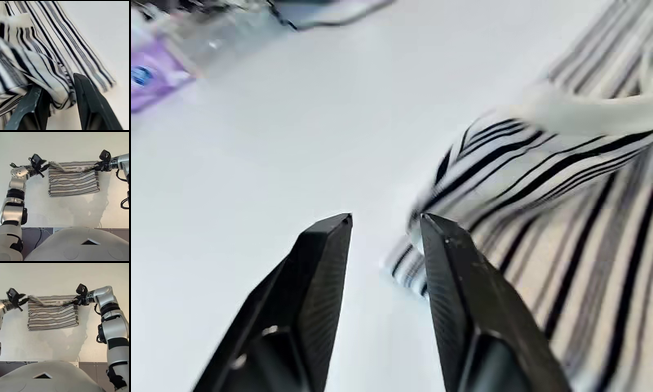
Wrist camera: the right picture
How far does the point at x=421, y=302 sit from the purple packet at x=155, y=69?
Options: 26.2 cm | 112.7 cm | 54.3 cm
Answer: 54.3 cm
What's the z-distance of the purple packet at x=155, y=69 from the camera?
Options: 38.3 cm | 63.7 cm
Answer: 38.3 cm
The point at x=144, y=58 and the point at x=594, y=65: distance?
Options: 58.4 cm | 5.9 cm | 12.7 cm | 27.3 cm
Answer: 58.4 cm
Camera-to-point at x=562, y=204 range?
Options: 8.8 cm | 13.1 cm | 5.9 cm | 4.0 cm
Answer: 13.1 cm
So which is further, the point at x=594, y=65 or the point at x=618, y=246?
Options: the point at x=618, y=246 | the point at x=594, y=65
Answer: the point at x=594, y=65
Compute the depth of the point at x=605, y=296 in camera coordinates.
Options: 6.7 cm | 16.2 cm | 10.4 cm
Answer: 10.4 cm
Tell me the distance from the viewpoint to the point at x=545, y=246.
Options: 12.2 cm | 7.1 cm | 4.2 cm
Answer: 12.2 cm
